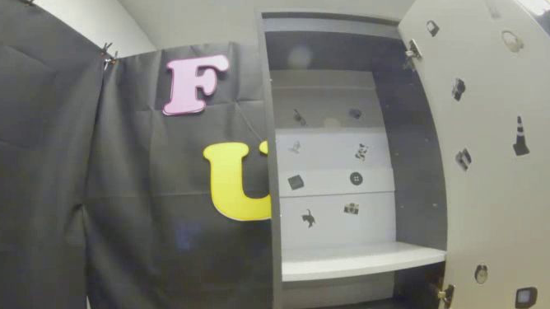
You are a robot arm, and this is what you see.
Which is farther from the spot the photo was taken from, the pale shelf at (361, 260) or the surface at (158, 78)?
the surface at (158, 78)
In this picture, how far from the camera is the cabinet at (351, 217)? No need to be exact.
0.72 metres
What distance is the surface at (440, 112) from the camera at? No need to be exact.
0.47 metres
distance the pale shelf at (361, 260) and the surface at (413, 138)
No need to be exact.
0.37 metres
Does the surface at (145, 128) lie farther from the camera than the surface at (141, 300)? (yes/no)
yes
Find the distance between the surface at (258, 114) and the camera. No need to be exact.
1.03 metres
Compute the depth of the surface at (413, 138) in camera coordinates. No need to be exact.
0.62 metres
